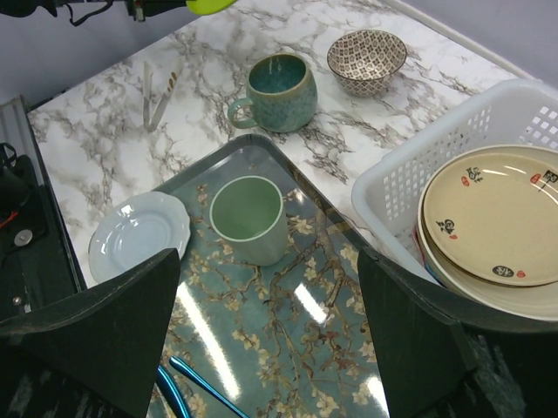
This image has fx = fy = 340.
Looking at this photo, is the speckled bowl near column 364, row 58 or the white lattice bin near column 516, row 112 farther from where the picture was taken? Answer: speckled bowl
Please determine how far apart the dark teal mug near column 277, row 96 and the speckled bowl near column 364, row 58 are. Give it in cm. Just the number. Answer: 19.2
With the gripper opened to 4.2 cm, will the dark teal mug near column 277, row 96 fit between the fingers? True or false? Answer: false
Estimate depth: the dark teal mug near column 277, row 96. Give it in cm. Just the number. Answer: 46.9
